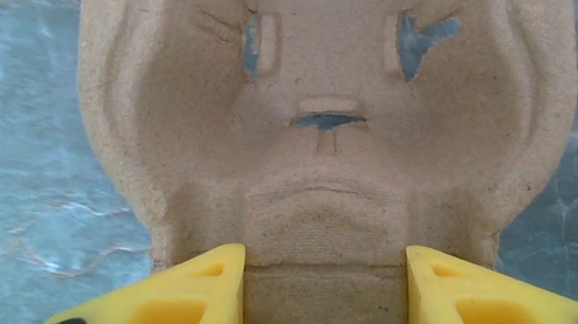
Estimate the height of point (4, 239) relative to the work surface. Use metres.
0.000 m
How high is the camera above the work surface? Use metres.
0.161 m
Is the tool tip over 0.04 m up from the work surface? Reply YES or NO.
YES
